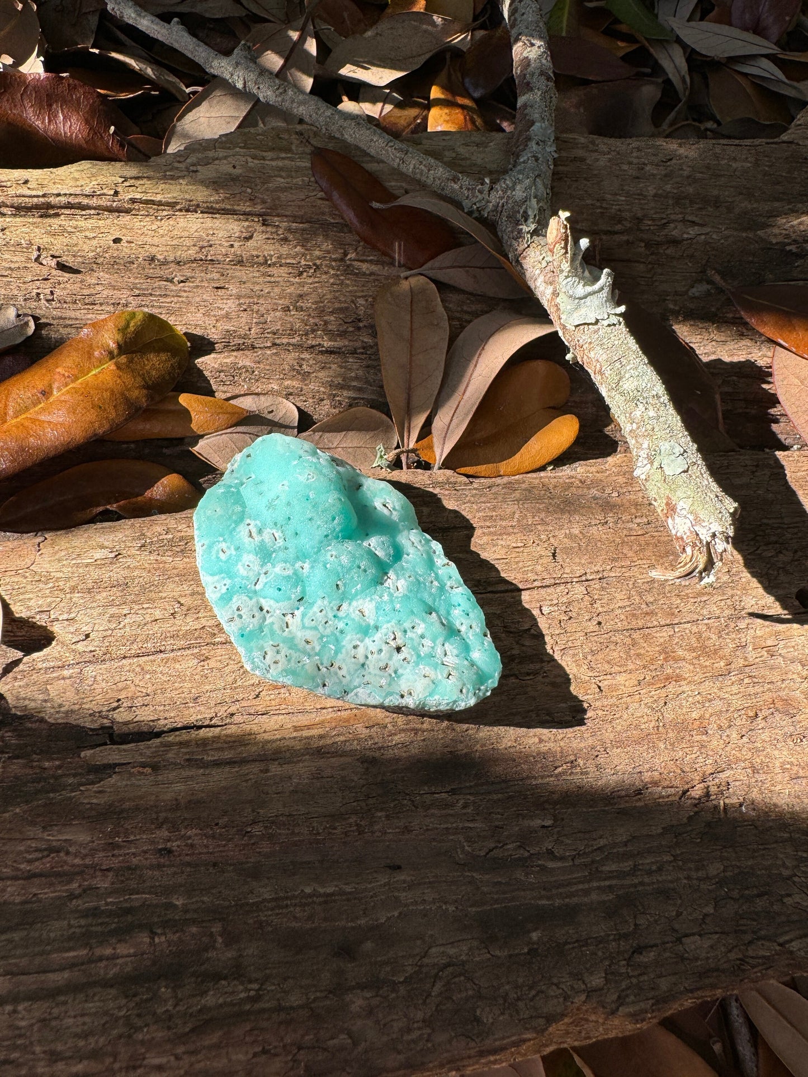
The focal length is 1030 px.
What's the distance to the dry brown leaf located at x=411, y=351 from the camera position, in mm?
270 mm

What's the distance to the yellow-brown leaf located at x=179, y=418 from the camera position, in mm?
258 mm

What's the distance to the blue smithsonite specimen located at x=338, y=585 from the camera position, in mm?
225 mm

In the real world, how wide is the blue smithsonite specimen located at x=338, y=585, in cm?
5.0 cm

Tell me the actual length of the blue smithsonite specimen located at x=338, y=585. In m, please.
0.074 m

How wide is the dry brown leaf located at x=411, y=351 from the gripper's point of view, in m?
0.017 m

